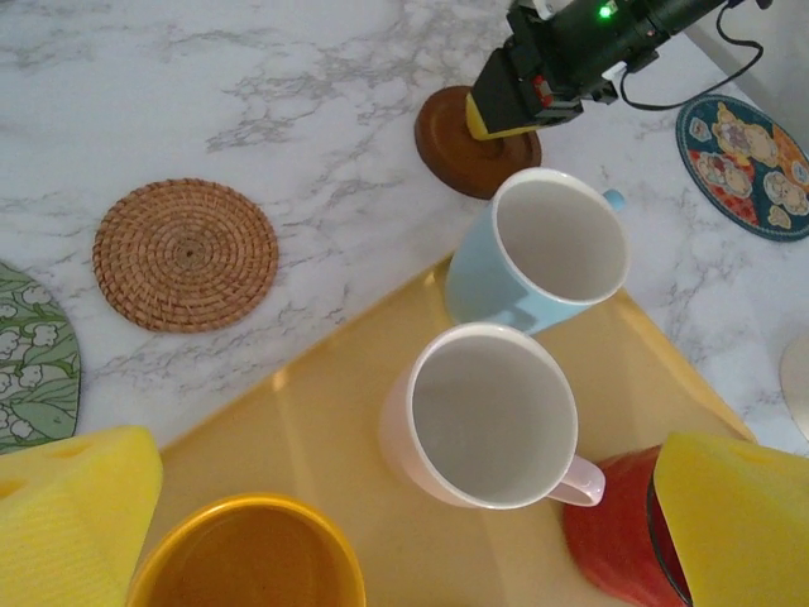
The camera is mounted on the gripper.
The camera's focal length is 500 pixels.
If we want the pale pink cup at (x=478, y=424) and the yellow cup at (x=254, y=549) less likely to touch, which way should the pale pink cup at (x=478, y=424) be nudged sideways in the picture, right or left?
Right.
If you traced a finger across the picture starting from its left side, would it hit the pale pink cup at (x=478, y=424) after the yellow cup at (x=254, y=549)?
Yes.
If you crop this photo from the bottom edge upward, is the pale pink cup at (x=478, y=424) the last of the two to be cut away, compared with the yellow cup at (x=254, y=549)?
Yes.
